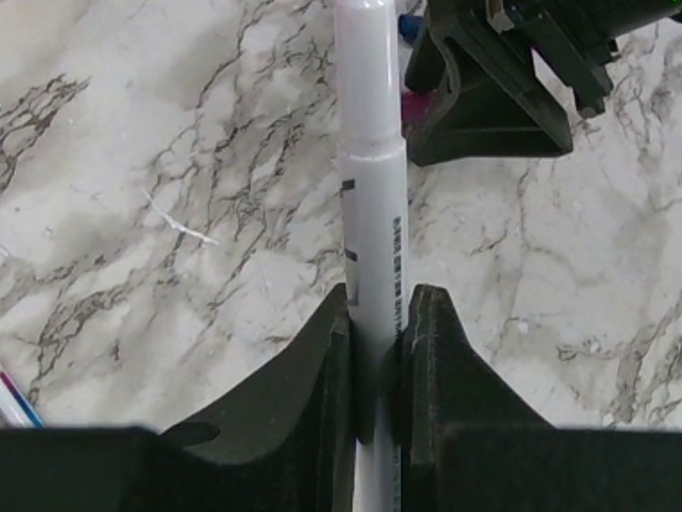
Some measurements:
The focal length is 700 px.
[request] How much greater is the camera distance to the spot at 43,102 than to the spot at 412,330, in inches? A rough figure will do. Just the number.
[reply] 7
[request] From the viewpoint of this shot, is the spot at 38,452 under 0.89 inches away?
[reply] Nope.
[request] I'd like the distance from the camera to the spot at 138,192. In inches, please. A rough figure will do. Just the number.
[reply] 12
[request] Work out how far the spot at 158,77 is from the camera's viewpoint. In inches, please. A rough figure will do. Just the number.
[reply] 12
